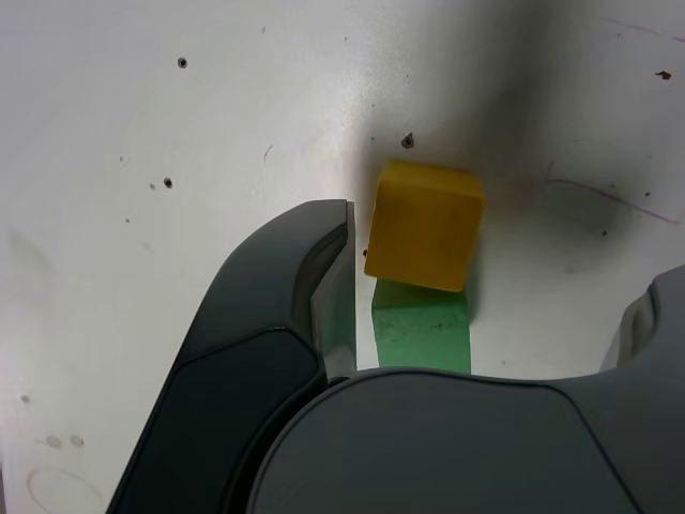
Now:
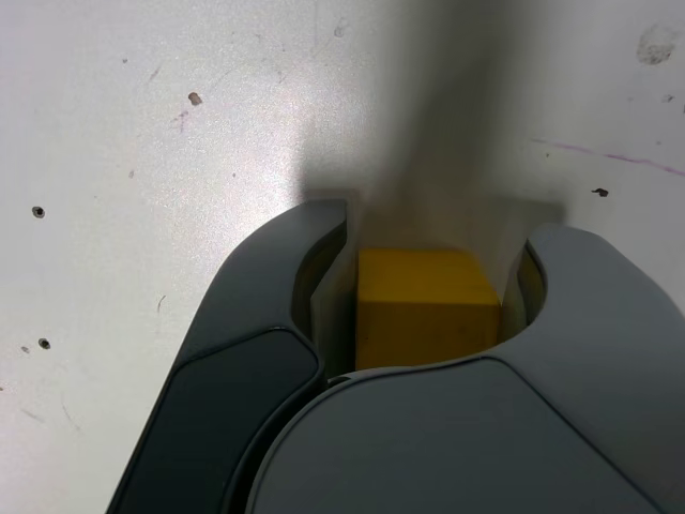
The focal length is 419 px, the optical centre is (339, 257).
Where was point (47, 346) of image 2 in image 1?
[170, 185]
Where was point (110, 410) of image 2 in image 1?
[210, 248]
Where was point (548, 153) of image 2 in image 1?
[620, 35]
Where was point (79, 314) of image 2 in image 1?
[200, 156]
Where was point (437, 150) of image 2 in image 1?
[522, 27]
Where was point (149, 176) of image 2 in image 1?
[278, 35]
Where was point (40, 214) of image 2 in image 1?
[183, 65]
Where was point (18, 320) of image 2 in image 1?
[150, 159]
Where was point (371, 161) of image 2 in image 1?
[464, 33]
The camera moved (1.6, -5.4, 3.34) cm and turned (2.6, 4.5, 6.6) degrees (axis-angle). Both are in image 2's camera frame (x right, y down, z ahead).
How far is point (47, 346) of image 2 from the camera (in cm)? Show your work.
In image 1: (170, 185)
Lens distortion: small
With the camera's turn undone = (170, 185) rotated by (-2.6, -4.5, -6.6) degrees = (125, 225)
Parallax in y = 225 − 346 = -121 px
Pixels from centre = 225 − 257 = -32 px
Depth = (focal length × move down − pixels from centre × move ahead) ÷ parallax = (419 × (-5.4) − (-32) × 3.34) ÷ (-121) = (-2262.6 − (-106.88)) ÷ (-121) = -2155.72 ÷ (-121) = 17.8 cm
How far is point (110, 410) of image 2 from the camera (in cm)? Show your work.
In image 1: (210, 248)
Lens distortion: small
With the camera's turn undone = (210, 248) rotated by (-2.6, -4.5, -6.6) degrees = (174, 284)
Parallax in y = 284 − 410 = -126 px
Pixels from centre = 284 − 257 = 27 px
Depth = (focal length × move down − pixels from centre × move ahead) ÷ parallax = (419 × (-5.4) − 27 × 3.34) ÷ (-126) = (-2262.6 − 90.18) ÷ (-126) = -2352.78 ÷ (-126) = 18.7 cm
